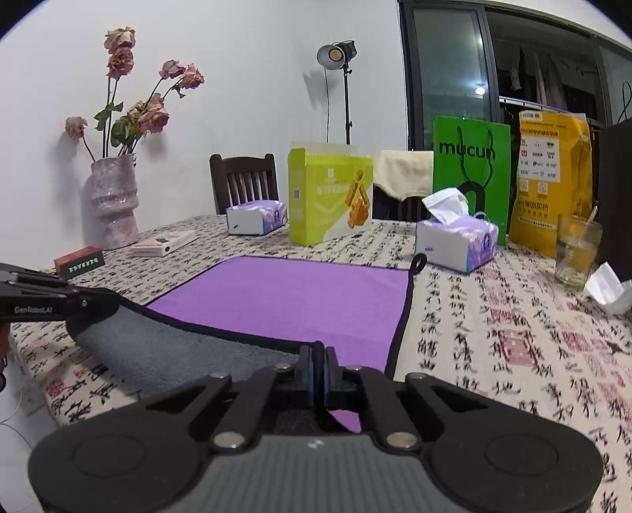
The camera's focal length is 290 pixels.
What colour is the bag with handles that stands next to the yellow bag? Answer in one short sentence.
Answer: The bag is green.
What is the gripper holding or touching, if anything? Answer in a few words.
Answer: A corner of the cloth
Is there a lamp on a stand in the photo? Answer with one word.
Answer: Yes
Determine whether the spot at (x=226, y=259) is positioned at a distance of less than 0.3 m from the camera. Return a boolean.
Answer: false
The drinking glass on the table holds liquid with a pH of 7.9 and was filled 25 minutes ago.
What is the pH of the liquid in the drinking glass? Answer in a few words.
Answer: pH 7.9
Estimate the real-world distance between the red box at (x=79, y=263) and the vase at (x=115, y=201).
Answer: about 0.216 m
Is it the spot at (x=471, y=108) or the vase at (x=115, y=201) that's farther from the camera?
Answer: the spot at (x=471, y=108)
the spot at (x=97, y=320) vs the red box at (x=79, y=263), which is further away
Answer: the red box at (x=79, y=263)
